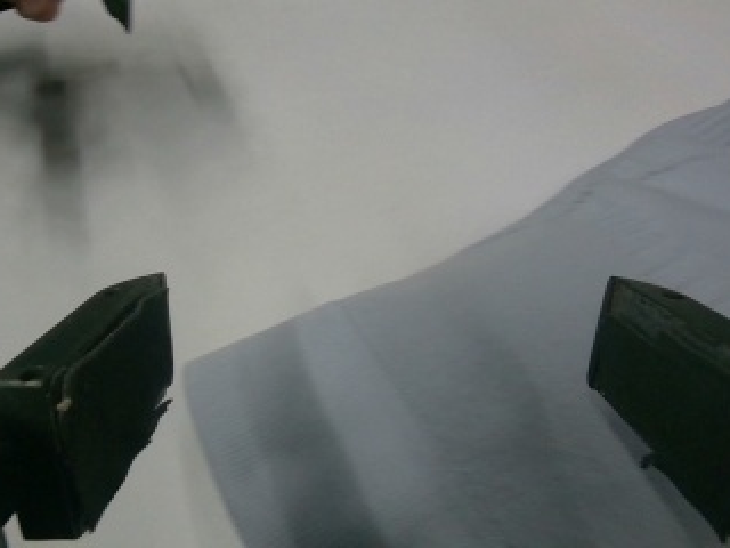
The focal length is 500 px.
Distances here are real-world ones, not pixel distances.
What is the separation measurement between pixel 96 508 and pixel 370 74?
292mm

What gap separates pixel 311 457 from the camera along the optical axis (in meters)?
0.158

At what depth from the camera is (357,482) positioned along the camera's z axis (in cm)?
15.3

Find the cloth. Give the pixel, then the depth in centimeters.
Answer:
(487, 377), 16.9 centimeters

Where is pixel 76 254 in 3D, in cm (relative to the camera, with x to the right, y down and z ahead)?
(-14.0, -0.9, 23.0)

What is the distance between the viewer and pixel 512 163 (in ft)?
0.828

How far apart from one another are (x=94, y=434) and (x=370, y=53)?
0.310 meters

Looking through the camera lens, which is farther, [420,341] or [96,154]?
[96,154]

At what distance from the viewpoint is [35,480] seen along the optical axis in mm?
61

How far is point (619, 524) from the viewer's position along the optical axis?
144 millimetres

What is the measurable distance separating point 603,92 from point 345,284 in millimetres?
191

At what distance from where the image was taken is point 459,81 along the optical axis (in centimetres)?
30.0

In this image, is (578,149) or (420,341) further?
(578,149)

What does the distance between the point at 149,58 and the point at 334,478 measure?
31.9cm

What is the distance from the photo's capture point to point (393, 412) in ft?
0.531

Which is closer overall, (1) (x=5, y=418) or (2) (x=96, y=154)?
(1) (x=5, y=418)

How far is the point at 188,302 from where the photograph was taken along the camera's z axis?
21.0cm

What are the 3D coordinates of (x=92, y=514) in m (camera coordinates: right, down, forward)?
(-0.038, 0.033, 0.066)
